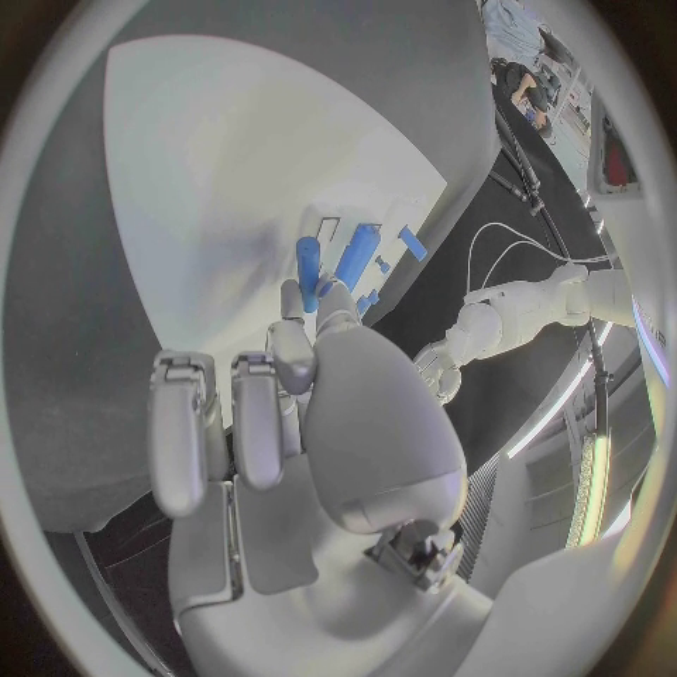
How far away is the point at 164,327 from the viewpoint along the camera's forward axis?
9.3 centimetres

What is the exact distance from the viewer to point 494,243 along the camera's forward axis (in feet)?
1.586

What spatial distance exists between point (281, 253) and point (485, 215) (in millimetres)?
713

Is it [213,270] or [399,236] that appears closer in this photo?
[213,270]

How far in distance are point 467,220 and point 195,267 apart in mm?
757

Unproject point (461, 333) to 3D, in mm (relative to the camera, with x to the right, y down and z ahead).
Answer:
(256, -8, 324)

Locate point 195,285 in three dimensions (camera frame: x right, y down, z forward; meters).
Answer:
(-0.081, -0.025, 0.094)

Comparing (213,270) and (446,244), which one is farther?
(446,244)

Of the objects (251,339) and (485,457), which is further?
(485,457)

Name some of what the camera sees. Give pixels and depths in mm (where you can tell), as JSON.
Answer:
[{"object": "block", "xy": [353, 254], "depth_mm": 154}, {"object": "peg", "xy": [308, 263]}]

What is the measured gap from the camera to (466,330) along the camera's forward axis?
1.046 ft

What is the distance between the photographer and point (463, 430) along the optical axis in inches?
37.58

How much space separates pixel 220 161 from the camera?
0.060m

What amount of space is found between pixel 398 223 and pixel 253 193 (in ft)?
0.636

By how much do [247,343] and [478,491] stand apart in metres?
1.974

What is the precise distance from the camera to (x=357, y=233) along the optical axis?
14.3 cm

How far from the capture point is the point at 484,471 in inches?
49.57

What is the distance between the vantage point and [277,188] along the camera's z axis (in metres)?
0.090
